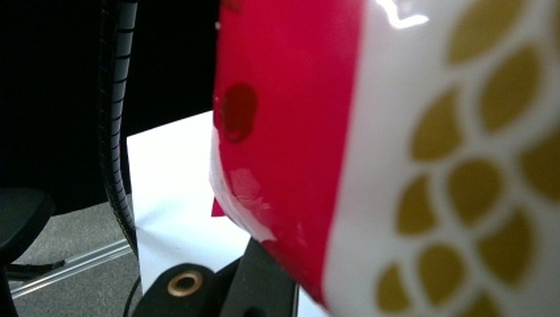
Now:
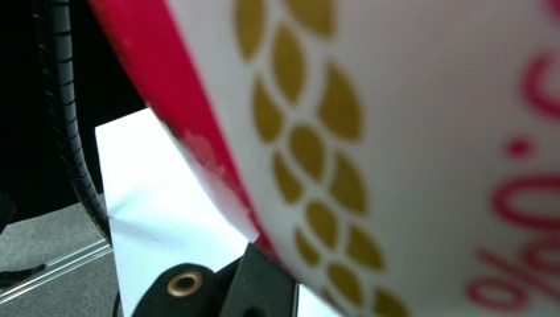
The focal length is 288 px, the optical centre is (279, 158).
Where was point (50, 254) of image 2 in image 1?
[70, 251]
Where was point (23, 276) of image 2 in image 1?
[43, 271]
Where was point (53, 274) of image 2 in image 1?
[71, 271]
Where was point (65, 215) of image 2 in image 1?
[86, 215]
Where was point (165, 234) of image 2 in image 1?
[187, 244]
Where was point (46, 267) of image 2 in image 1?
[65, 264]
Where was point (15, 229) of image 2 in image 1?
hidden
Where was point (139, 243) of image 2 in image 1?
[162, 251]
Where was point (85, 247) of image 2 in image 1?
[102, 247]
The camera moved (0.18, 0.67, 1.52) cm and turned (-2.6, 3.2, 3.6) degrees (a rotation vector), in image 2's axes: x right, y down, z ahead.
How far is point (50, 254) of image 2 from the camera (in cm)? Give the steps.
Match in image 1: (70, 251)
Lens distortion: small
Without the rotation = (70, 251) rotated by (2.6, -3.2, -3.6) degrees = (54, 254)
Disparity in x = 54 − 50 = 4 px, too small to triangulate
Depth ≈ 110.7 cm
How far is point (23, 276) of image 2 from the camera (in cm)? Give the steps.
Match in image 1: (43, 271)
Lens distortion: small
Without the rotation = (43, 271) rotated by (2.6, -3.2, -3.6) degrees = (27, 277)
Disparity in x = 27 − 23 = 4 px, too small to triangulate
Depth ≈ 102.9 cm
